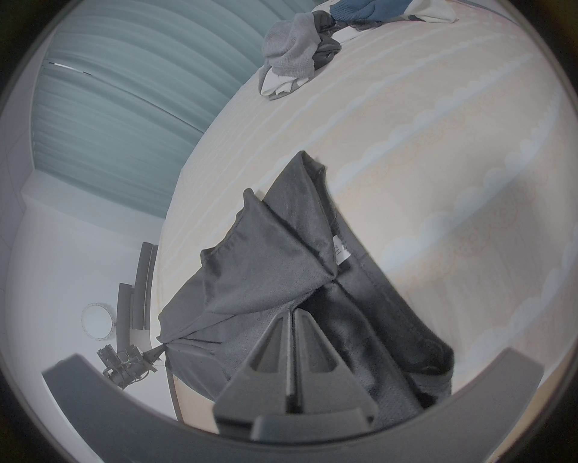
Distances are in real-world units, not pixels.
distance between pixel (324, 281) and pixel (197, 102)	168 cm
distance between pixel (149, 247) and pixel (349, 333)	268 cm
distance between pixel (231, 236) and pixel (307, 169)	13 cm
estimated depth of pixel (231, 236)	20 cm
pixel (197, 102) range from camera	99 cm
